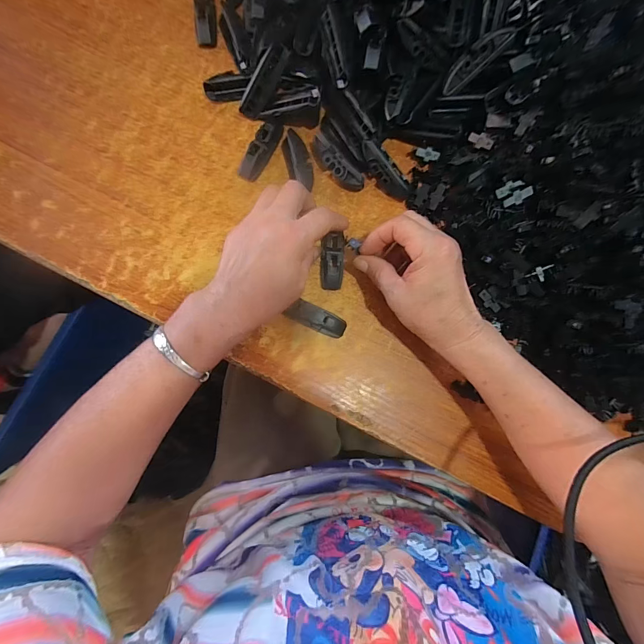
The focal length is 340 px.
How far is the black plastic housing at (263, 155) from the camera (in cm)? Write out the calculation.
Opposite edges: (275, 123), (244, 180)
True size ≈ 6.7 cm
Apparent size = √((275 - 244)² + (180 - 123)²) = 65 px
Distance = focal length × true size / apparent size = 340 × 6.7 / 65 = 35.0 cm
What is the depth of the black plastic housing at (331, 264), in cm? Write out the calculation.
Opposite edges: (334, 231), (331, 290)
True size ≈ 6.1 cm
Apparent size = √((334 - 331)² + (290 - 231)²) = 59 px
Distance = focal length × true size / apparent size = 340 × 6.1 / 59 = 35.2 cm
